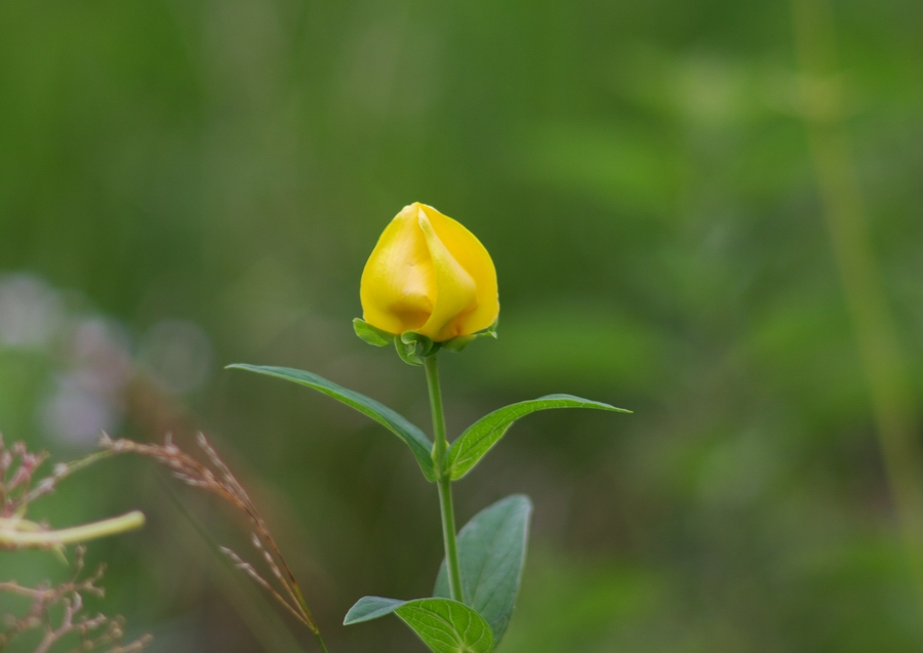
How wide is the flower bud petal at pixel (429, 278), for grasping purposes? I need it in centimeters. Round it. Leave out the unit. 2
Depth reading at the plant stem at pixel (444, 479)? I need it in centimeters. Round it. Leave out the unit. 18
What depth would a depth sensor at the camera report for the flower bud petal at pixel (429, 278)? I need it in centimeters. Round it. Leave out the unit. 18
